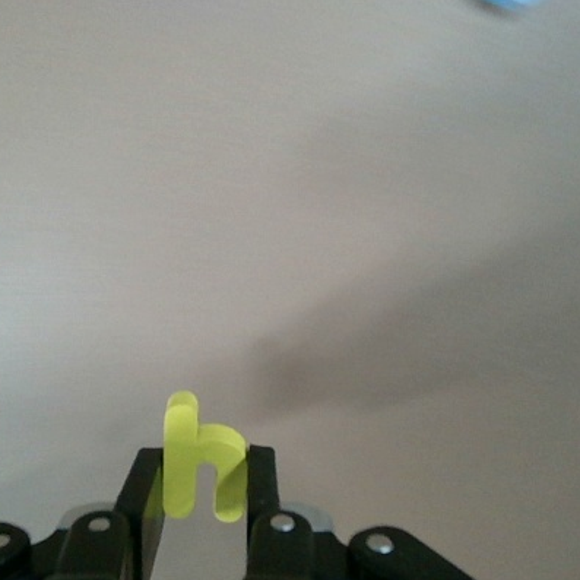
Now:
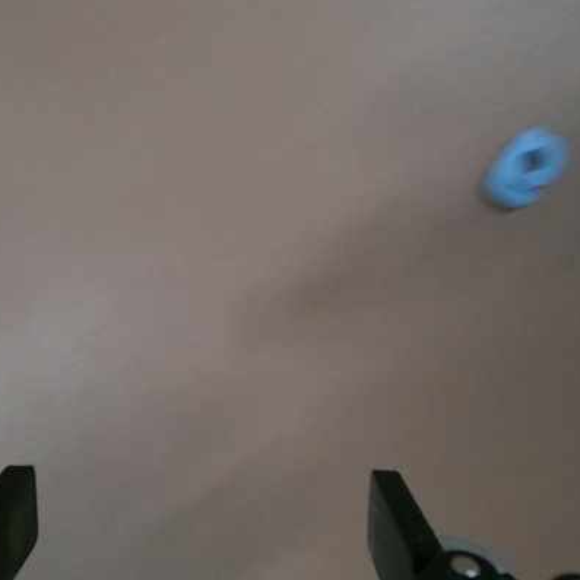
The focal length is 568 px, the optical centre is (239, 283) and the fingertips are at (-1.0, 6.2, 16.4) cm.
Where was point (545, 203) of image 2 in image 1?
[552, 10]
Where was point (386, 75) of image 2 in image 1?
out of view
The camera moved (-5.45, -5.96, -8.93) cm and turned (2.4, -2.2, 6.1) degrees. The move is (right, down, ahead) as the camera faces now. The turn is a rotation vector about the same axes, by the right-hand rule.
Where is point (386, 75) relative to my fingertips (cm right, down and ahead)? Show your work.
Same point in image 1: out of view, so can't triangulate
Estimated depth ≈ 26.9 cm
Right of the camera = (x − centre x) × depth ÷ focal length = (386 − 239) × 26.9 ÷ 568 = 7.0 cm
Down from the camera = (y − centre y) × depth ÷ focal length = (75 − 283) × 26.9 ÷ 568 = -9.9 cm
From the fingertips = (right, down, depth) − fingertips = (7.0, -9.9, 26.9) − (-1.0, 6.2, 16.4) = (8.0, -16.1, 10.5) cm
Between the fingers? no
